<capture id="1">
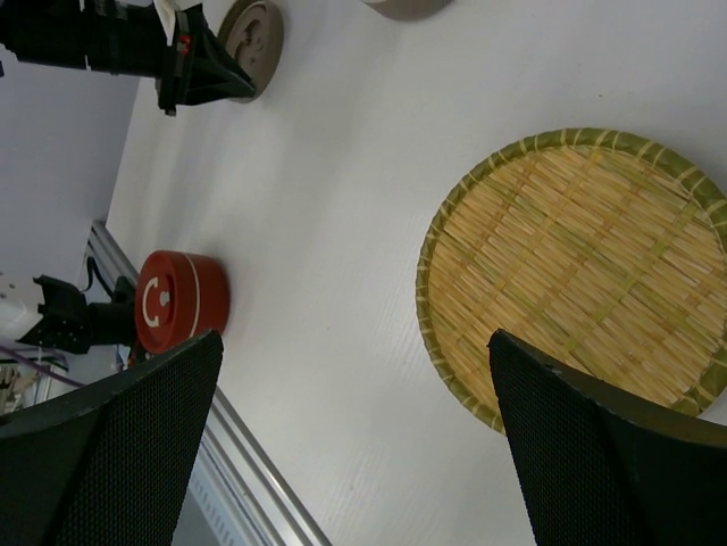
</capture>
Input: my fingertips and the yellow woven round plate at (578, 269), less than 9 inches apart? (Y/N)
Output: Y
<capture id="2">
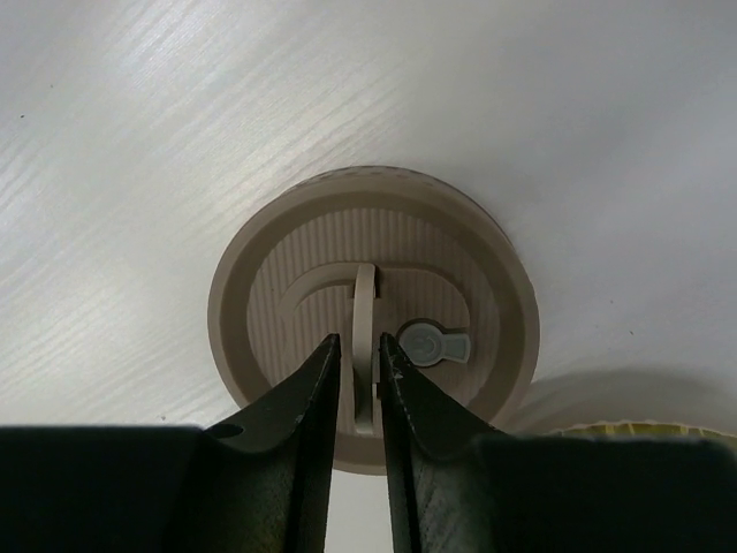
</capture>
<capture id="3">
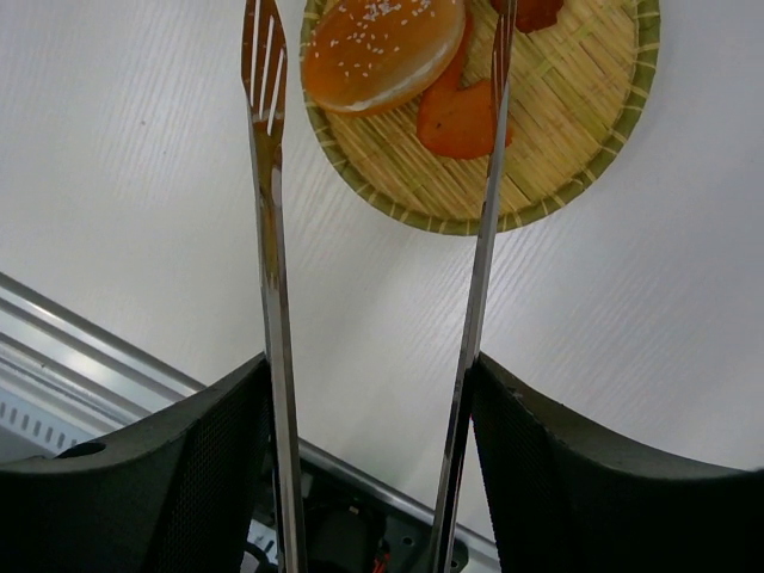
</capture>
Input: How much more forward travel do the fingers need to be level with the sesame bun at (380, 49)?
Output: about 5.2 inches
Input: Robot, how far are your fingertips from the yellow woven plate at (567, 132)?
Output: about 6.9 inches
